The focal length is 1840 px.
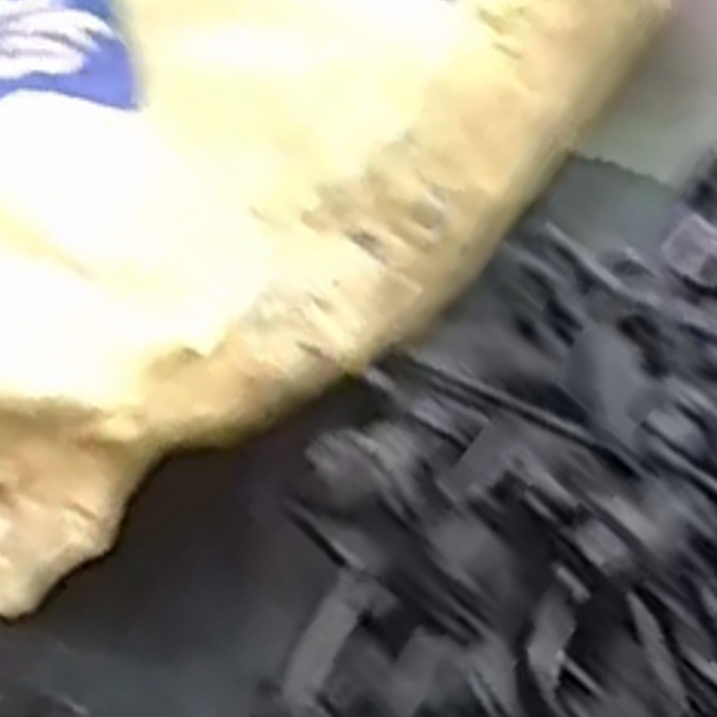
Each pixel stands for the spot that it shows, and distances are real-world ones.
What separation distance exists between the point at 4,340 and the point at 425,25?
278 mm

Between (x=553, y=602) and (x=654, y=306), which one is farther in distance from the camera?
(x=654, y=306)

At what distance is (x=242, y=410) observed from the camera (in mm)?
810

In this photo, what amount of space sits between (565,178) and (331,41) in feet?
0.835

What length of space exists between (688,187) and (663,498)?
37.3cm

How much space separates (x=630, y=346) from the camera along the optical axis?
80.6cm

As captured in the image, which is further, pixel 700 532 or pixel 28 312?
pixel 28 312

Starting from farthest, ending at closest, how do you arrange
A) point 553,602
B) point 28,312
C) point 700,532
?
point 28,312 > point 700,532 > point 553,602

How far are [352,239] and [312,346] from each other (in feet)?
0.266

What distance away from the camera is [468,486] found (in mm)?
727

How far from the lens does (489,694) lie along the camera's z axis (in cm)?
69.8

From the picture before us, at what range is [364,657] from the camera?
81.6cm

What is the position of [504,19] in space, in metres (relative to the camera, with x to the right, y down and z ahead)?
(0.080, -0.186, 1.022)

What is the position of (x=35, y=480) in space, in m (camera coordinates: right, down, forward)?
(-0.134, 0.051, 0.758)

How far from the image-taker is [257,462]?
87.4cm

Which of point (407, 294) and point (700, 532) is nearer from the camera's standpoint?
point (700, 532)

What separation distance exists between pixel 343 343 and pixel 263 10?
195 mm

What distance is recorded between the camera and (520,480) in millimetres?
739

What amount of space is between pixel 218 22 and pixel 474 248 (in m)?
0.198

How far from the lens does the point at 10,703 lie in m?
0.832

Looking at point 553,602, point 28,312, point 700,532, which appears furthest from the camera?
point 28,312

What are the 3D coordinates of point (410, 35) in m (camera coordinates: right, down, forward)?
(0.027, -0.170, 0.973)

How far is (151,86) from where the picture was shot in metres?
0.886
